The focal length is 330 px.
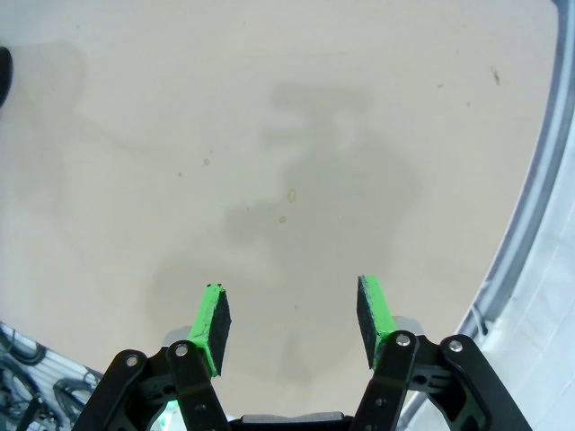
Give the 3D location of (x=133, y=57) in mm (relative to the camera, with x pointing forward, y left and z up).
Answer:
(238, 136, 145)

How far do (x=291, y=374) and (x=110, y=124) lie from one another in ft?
1.052

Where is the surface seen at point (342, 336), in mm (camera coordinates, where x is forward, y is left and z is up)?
(328, -58, -122)

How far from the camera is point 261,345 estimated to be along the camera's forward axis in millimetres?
327

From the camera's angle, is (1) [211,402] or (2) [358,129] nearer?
(1) [211,402]

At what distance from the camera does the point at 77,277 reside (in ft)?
0.976

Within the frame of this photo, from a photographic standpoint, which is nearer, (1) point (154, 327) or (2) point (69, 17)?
(2) point (69, 17)

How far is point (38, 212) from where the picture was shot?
27.5 centimetres

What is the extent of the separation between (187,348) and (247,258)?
0.201 meters

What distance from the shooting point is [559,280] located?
611mm

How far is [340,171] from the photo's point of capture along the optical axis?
0.905ft

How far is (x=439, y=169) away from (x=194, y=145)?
222 millimetres

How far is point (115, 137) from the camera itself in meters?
0.259

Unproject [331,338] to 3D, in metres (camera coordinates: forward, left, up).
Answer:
(0.328, -0.045, -0.124)

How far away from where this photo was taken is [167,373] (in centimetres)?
9.2

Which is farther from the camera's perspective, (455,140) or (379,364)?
(455,140)

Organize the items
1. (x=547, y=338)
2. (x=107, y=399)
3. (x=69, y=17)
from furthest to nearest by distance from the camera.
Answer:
(x=547, y=338), (x=69, y=17), (x=107, y=399)

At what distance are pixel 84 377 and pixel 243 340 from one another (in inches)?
16.22

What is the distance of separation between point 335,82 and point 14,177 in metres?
0.345

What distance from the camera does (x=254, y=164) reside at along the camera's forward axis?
0.272 meters

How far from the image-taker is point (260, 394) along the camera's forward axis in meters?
0.350

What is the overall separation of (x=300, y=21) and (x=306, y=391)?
1.268 feet

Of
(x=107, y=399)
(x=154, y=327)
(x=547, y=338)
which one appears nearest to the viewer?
(x=107, y=399)
